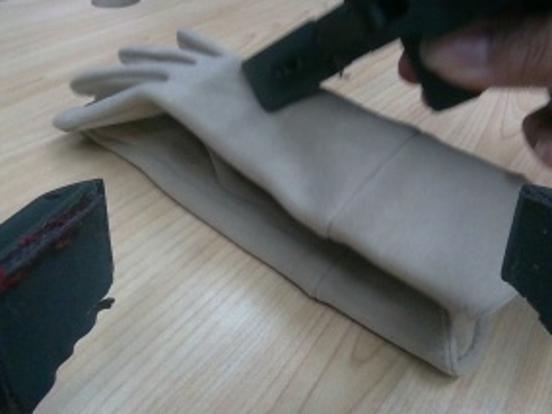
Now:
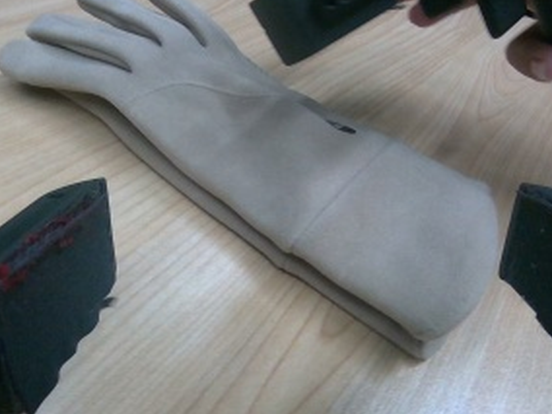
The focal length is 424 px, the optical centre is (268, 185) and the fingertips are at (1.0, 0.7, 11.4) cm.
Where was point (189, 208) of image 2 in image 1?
[224, 245]
